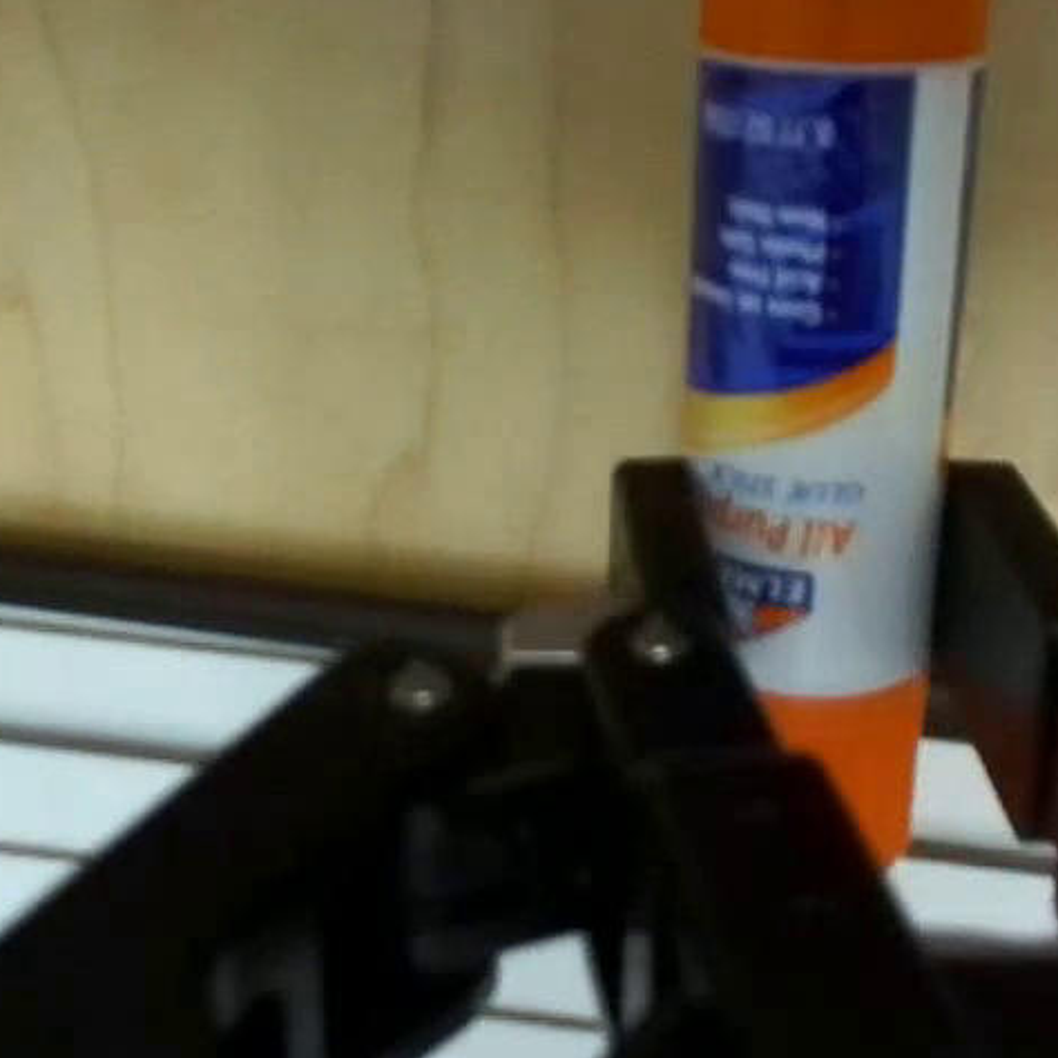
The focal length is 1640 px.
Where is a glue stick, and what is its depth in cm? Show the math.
Position in the image: (815, 253)
Edge pixels: (687, 378), (948, 387)
Span in pixels = √((948 − 687)² + (387 − 378)²) = 261 px
Actual span ≈ 2.4 cm
Depth = focal length × actual span ÷ span in pixels = 1640 × 2.4 ÷ 261 = 15.1 cm
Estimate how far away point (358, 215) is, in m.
0.212
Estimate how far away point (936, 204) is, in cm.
14.8
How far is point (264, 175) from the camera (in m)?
0.211
